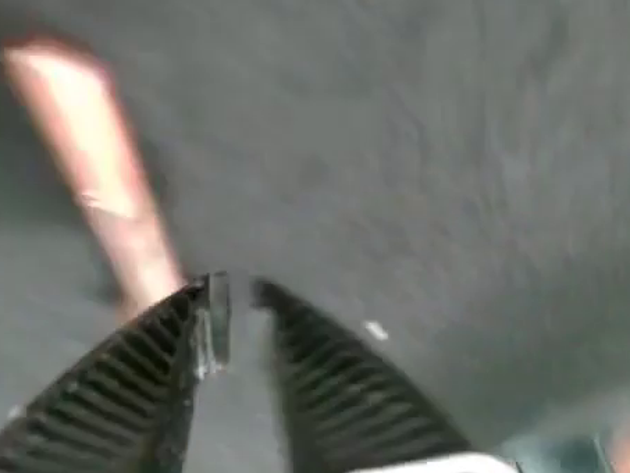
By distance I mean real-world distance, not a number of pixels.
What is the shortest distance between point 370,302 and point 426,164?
5.6 centimetres

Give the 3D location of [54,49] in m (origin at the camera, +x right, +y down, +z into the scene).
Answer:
(-0.046, -0.033, 0.108)

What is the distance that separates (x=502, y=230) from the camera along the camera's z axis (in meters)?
0.174

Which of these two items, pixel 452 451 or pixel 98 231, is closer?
pixel 452 451

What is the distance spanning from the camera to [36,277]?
151mm

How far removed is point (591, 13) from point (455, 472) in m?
0.091

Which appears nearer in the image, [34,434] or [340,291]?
[34,434]

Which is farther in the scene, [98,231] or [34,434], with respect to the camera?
[98,231]

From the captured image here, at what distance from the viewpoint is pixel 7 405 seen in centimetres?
19.2

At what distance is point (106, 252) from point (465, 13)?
9.6cm

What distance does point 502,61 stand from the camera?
0.128 meters

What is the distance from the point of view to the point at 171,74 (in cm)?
11.7

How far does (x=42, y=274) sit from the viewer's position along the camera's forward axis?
15.1 centimetres

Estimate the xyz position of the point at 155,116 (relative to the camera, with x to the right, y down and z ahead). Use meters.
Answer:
(-0.032, -0.024, 0.124)

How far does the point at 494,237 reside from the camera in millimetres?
175

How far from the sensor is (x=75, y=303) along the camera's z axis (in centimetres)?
16.1

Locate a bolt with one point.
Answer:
(213,326)

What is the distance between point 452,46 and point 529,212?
0.063 meters
